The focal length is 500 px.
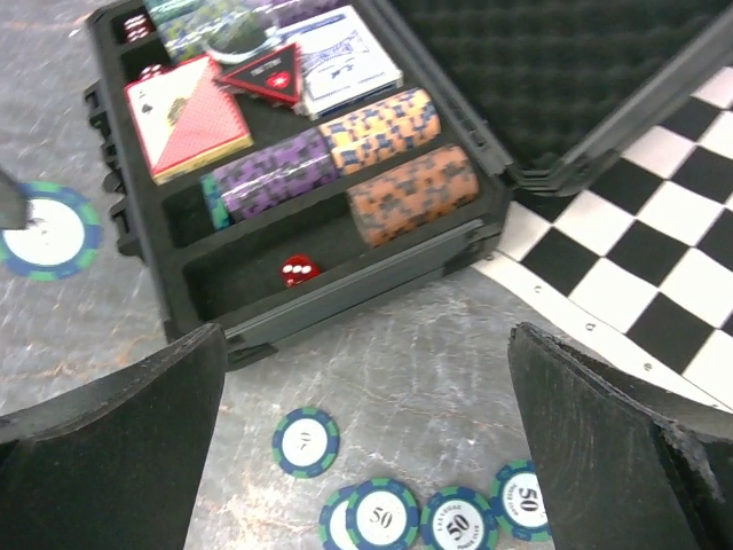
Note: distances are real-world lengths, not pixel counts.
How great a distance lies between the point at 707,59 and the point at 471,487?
0.803ft

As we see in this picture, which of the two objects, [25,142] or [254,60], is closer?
[254,60]

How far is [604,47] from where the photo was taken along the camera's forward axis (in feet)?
0.894

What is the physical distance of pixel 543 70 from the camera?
29.5 centimetres

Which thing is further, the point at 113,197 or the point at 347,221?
the point at 113,197

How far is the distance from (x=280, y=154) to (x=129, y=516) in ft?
0.754

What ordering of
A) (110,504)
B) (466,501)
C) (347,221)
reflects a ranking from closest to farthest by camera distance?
(110,504) → (466,501) → (347,221)

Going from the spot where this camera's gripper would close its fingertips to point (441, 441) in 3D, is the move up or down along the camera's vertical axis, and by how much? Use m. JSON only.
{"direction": "down", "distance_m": 0.077}

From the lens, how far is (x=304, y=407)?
0.983 ft

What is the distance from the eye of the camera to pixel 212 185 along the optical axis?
0.942ft

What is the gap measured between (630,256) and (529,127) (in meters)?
0.101

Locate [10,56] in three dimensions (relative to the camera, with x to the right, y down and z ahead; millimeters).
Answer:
(-369, -227, 515)

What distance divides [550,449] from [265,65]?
0.300 meters

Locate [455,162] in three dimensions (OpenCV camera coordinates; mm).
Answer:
(49, -63, 275)

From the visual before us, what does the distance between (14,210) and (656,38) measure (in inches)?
12.13

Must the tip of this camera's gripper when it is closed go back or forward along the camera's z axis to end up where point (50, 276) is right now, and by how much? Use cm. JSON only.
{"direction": "forward", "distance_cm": 5.1}

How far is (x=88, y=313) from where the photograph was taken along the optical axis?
1.182 feet

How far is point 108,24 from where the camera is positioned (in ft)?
1.316

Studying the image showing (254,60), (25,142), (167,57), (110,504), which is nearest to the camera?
(110,504)

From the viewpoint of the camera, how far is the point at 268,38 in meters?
0.346

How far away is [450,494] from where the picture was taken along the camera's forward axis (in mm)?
265

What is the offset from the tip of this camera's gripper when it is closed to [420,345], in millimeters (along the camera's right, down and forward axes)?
(34, 26, 156)

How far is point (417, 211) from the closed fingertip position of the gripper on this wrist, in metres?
0.137

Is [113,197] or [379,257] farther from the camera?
[113,197]

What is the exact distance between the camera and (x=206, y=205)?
0.322m

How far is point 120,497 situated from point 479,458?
0.223 metres

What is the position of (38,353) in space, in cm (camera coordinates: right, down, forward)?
(-23.4, 5.6, 35.3)
